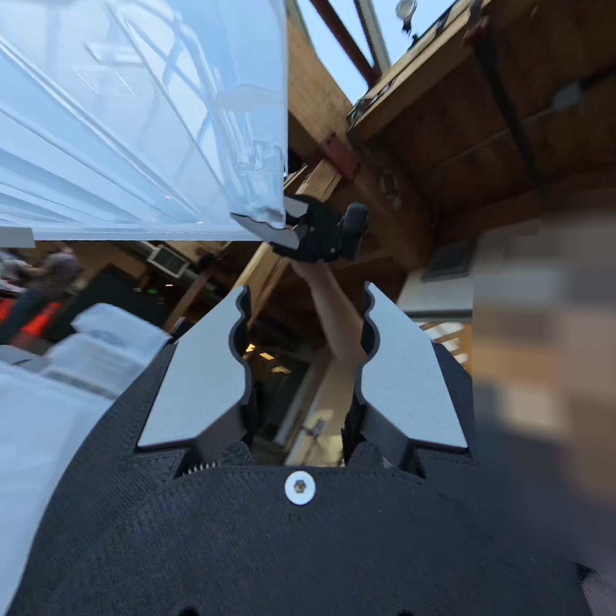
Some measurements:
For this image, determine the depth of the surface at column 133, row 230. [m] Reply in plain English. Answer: The z-distance from the camera to the surface at column 133, row 230 is 0.352 m.
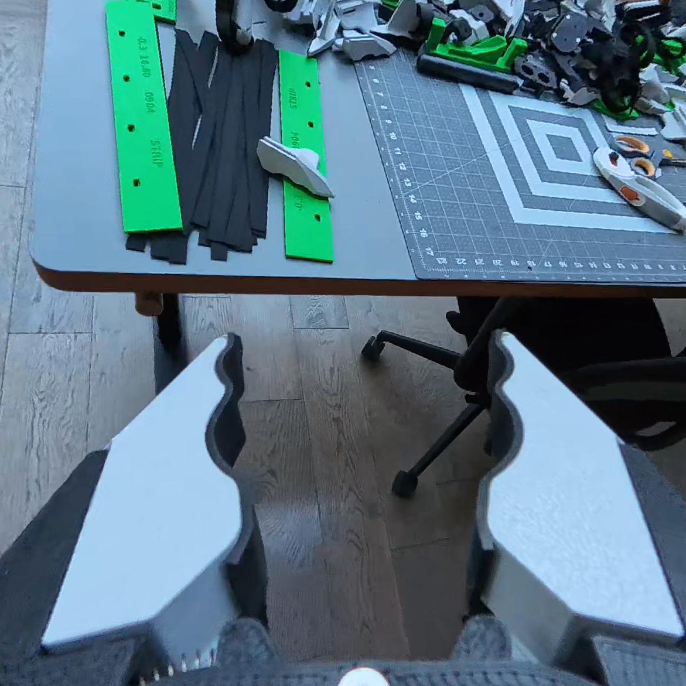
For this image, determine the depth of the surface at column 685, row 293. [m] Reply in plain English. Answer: The z-distance from the camera to the surface at column 685, row 293 is 0.660 m.
